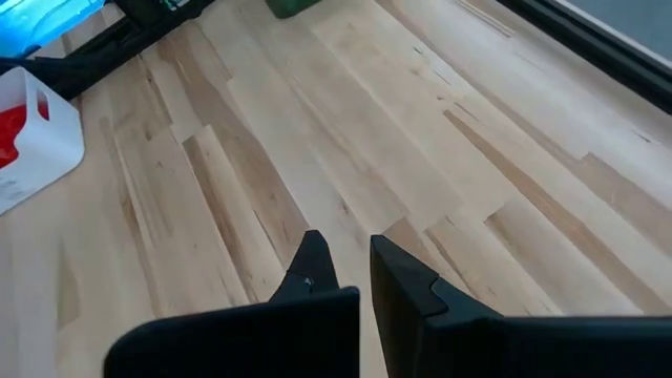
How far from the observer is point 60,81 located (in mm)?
513

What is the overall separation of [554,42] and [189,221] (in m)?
0.437

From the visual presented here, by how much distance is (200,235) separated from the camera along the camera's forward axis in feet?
1.231

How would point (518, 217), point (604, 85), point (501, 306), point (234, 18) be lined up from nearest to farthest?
point (501, 306), point (518, 217), point (604, 85), point (234, 18)

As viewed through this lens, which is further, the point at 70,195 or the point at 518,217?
the point at 70,195

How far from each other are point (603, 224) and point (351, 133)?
0.243 m

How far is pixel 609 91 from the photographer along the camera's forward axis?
31.6cm

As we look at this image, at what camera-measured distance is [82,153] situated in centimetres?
47.8

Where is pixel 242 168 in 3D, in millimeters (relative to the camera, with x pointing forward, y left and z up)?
(396, 116, 24)

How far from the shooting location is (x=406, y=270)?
82 mm

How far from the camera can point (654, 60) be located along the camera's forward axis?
0.304 meters

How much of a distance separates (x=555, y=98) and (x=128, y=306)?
0.487 metres

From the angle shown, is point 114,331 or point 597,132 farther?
point 114,331

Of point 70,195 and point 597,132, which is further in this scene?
point 70,195

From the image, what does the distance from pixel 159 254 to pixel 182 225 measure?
0.132ft

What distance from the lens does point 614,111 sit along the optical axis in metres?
0.309

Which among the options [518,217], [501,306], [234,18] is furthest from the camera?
[234,18]

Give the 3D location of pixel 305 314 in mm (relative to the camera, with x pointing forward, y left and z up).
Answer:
(42, 5, -15)

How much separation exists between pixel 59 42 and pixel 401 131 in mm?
662

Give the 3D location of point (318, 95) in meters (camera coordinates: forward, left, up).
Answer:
(0.408, 0.029, 0.112)

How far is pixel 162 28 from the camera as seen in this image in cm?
53.2

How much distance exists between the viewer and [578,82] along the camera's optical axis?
328 mm

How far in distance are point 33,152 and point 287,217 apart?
13.54 inches
